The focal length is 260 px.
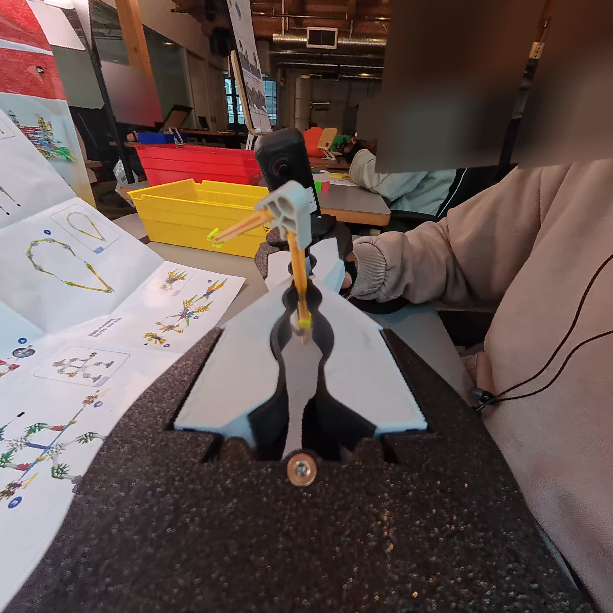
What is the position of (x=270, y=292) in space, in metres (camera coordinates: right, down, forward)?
(-0.016, -0.006, 0.118)

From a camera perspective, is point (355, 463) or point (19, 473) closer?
point (355, 463)

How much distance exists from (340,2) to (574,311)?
7.475 metres

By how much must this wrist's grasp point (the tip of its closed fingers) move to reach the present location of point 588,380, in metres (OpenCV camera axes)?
(0.199, 0.066, 0.029)

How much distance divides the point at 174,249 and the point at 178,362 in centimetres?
54.4

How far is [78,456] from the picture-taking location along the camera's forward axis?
203mm

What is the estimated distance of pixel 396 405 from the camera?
6.9 centimetres

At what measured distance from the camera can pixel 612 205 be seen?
201 millimetres

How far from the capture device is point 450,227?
0.384 metres

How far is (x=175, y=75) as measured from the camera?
4.922m

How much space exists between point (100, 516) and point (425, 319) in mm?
403

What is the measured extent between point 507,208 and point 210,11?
24.598 ft

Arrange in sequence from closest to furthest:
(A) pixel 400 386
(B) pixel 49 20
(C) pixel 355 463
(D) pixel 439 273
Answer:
(C) pixel 355 463 < (A) pixel 400 386 < (D) pixel 439 273 < (B) pixel 49 20

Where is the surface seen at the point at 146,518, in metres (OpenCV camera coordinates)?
(-0.028, 0.037, 0.045)

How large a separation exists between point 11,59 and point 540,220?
69.7cm

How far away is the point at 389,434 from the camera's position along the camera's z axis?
0.063 metres

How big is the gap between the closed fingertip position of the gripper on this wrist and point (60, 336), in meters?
0.338

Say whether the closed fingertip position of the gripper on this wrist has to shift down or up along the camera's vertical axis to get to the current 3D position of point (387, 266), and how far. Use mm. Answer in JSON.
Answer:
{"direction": "up", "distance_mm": 42}

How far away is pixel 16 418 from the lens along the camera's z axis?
0.225 meters

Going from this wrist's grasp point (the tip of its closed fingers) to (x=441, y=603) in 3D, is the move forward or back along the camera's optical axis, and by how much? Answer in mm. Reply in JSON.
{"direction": "back", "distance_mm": 115}

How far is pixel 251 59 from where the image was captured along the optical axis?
1.000m

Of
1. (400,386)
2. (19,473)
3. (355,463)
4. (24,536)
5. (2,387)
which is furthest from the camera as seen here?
(2,387)

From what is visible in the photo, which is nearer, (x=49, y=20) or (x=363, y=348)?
(x=363, y=348)

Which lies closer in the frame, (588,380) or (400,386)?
(400,386)

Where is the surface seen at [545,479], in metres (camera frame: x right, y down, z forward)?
(0.170, 0.123, 0.183)

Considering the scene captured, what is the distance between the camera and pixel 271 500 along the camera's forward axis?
48mm

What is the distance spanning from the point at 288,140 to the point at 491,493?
0.247 meters
